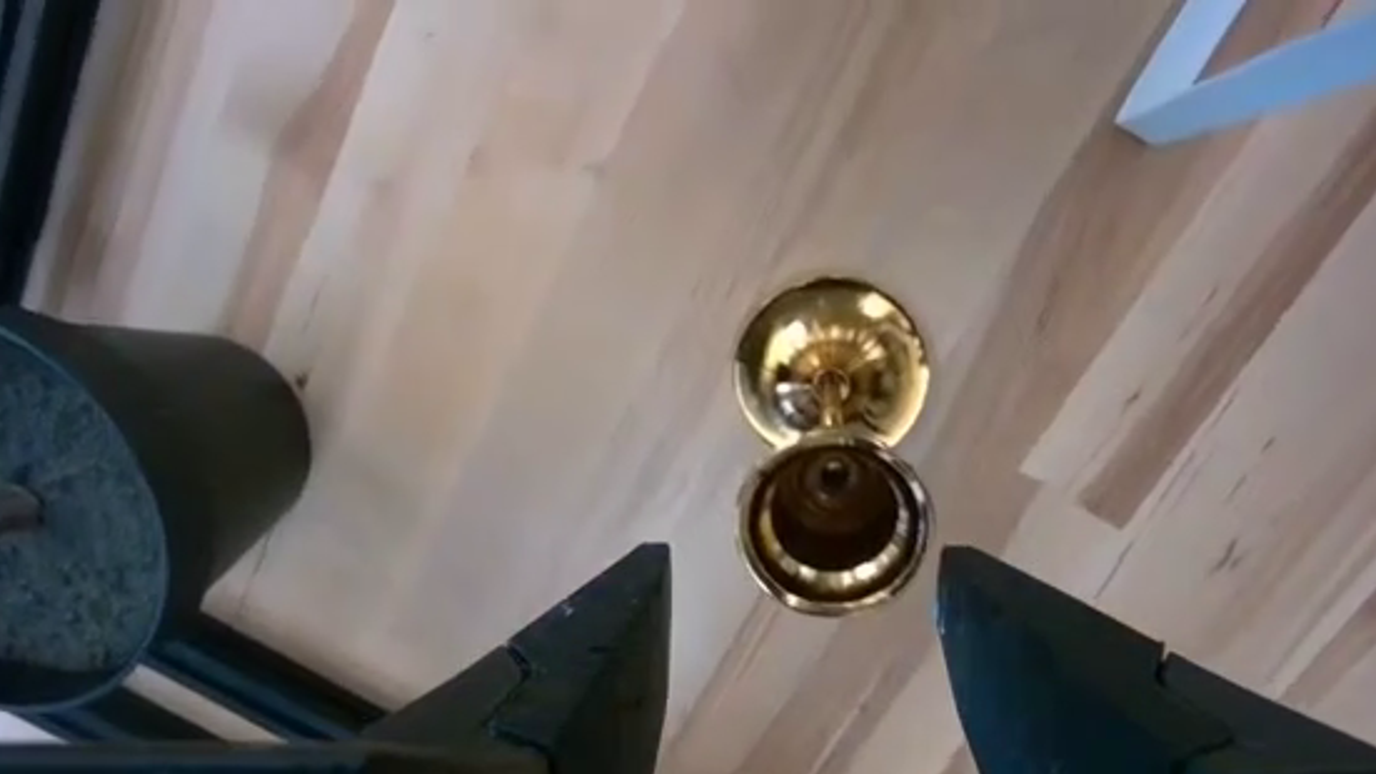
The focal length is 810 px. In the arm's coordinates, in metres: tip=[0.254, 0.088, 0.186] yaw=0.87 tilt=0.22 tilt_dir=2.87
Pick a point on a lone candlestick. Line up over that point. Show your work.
Lone candlestick: pixel (832, 448)
Spot straight below the gripper: (807, 545)
Gap right in the picture ≈ 0.003 m
Gap up in the picture ≈ 0.016 m
Picture right, in the arm's axes = (cos(yaw), sin(yaw)) = (cos(0.87), sin(0.87)) = (0.645, 0.764)
Picture up, in the arm's axes = (-sin(yaw), cos(yaw)) = (-0.764, 0.645)
Move = gap right × picture right + gap up × picture up = 0.003 × (0.645, 0.764) + 0.016 × (-0.764, 0.645) = (-0.010, 0.013) m
Goal = tip + move = (0.254, 0.088) + (-0.010, 0.013) = (0.244, 0.101) m
Length of the move = √((-0.010)² + 0.013²) = 0.016 m
Lined up before the move (within 0.02 m)? 0.016 < 0.02, so yes
